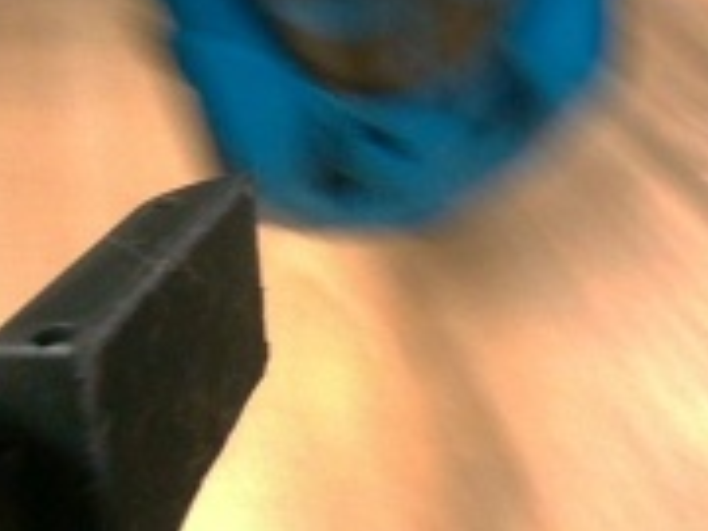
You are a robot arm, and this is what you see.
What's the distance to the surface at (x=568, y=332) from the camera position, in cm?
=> 18.5 centimeters
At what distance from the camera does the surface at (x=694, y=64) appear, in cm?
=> 23.8 centimeters
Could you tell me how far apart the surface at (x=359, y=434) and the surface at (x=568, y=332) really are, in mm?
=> 49 millimeters
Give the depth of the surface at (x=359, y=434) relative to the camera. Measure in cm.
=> 17.8 centimeters
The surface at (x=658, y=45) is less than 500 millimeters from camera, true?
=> yes
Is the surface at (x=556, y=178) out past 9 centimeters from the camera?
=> yes
